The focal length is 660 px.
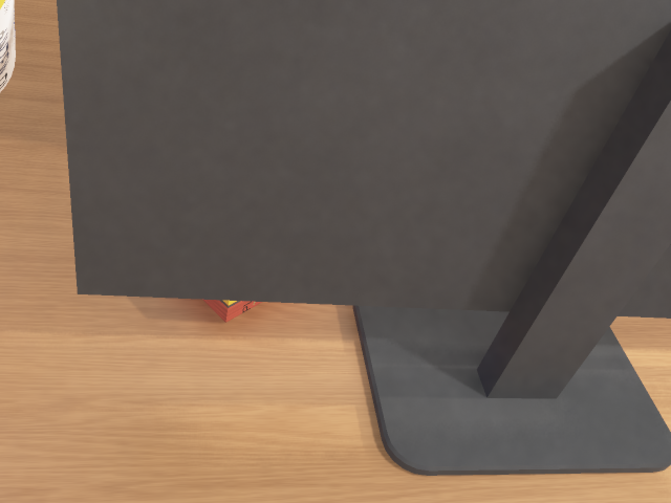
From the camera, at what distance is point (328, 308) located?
1.716 ft

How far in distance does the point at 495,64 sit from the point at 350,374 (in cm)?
24.7

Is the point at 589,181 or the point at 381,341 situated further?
the point at 381,341

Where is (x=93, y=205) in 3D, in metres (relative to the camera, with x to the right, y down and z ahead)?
(-0.128, -0.024, 0.345)

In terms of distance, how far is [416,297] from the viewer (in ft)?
1.417

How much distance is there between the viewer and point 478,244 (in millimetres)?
407

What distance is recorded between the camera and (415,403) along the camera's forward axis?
1.509 feet

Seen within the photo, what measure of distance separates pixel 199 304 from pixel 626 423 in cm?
32.4

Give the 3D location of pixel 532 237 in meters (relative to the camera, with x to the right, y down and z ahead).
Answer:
(0.120, -0.009, 0.409)

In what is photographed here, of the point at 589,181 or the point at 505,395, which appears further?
the point at 505,395

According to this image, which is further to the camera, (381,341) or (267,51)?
(381,341)

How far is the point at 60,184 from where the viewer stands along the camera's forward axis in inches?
22.18

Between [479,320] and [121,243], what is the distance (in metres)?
0.296

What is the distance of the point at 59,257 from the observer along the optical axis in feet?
1.648

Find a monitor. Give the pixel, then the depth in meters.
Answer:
[431, 195], 0.374 meters

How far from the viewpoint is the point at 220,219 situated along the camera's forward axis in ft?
1.194

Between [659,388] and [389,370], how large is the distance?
8.95 inches

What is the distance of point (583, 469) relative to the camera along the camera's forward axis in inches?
17.87
